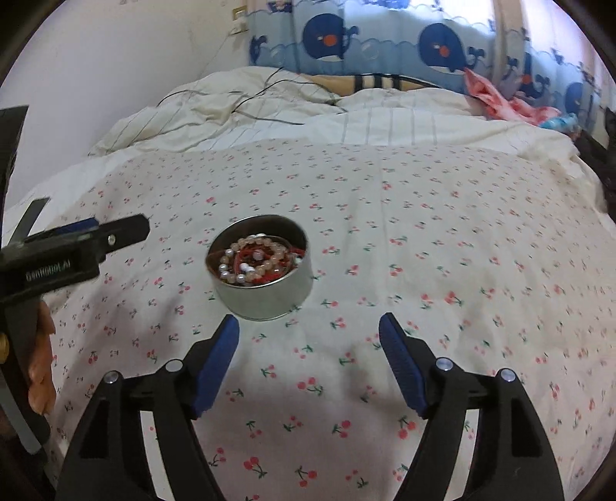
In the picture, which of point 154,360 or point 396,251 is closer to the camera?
point 154,360

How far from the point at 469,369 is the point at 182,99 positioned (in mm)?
970

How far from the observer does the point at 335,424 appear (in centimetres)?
13.4

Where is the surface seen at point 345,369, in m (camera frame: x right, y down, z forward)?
(0.026, 0.081, 0.160)

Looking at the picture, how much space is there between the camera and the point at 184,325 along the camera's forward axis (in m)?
0.198

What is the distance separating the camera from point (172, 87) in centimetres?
65.4

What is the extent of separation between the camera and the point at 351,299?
0.677 ft

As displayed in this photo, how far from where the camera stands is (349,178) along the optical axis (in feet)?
1.156

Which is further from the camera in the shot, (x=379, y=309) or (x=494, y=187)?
(x=494, y=187)

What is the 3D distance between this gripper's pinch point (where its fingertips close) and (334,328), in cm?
6.0

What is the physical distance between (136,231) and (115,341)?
6.45 inches

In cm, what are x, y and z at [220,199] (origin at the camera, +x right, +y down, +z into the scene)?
(-13.5, -9.1, 33.7)

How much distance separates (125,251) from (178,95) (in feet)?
2.186

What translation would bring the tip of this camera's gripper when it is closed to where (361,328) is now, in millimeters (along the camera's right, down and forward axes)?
(40, 18, 48)

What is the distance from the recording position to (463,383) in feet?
0.198

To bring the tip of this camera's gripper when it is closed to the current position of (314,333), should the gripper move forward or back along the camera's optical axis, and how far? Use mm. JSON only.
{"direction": "forward", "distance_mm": 54}

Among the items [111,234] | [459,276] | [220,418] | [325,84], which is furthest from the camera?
[325,84]

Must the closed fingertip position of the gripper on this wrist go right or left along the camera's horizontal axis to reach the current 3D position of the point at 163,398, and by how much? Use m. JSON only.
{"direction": "left", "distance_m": 0.047}

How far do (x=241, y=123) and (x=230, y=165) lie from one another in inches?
12.72

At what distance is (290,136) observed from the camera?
502 millimetres

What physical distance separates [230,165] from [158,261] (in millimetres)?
267

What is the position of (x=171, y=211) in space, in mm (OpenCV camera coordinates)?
(-220, -76, 330)

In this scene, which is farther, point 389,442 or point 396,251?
point 396,251

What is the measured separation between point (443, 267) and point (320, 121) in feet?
1.566

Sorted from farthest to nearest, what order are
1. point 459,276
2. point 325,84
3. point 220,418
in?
point 325,84, point 459,276, point 220,418

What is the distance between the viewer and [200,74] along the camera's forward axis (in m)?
0.719

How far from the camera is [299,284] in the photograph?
0.662 feet
